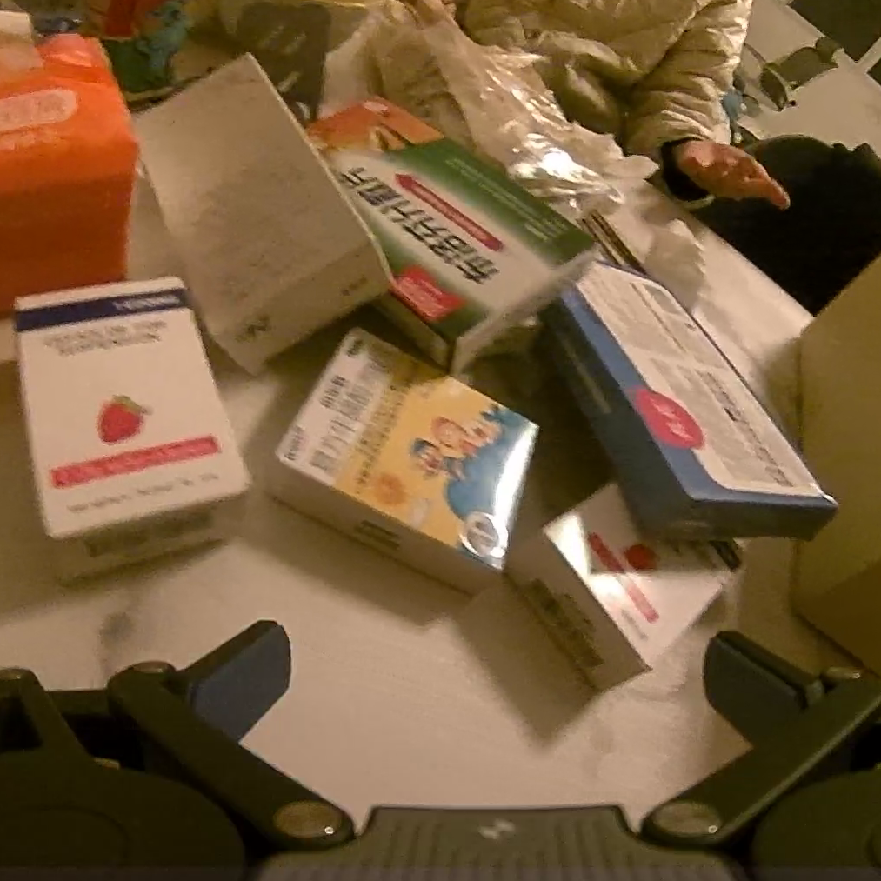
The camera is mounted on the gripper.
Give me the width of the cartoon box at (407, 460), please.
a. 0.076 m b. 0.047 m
a. 0.076 m

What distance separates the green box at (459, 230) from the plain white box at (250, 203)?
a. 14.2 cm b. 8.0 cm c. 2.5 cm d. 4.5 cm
b. 8.0 cm

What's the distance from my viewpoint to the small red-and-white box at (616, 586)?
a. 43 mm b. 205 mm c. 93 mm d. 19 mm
b. 205 mm

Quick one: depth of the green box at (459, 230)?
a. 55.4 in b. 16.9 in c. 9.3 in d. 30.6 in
c. 9.3 in

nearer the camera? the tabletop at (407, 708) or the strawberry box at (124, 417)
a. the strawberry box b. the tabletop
a. the strawberry box

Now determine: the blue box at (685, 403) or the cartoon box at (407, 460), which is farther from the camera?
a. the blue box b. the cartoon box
a. the blue box

